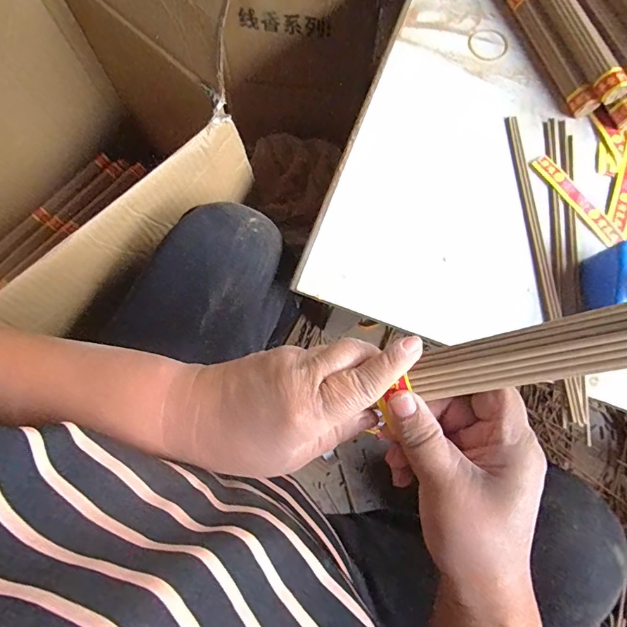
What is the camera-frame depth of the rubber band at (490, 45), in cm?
48.9
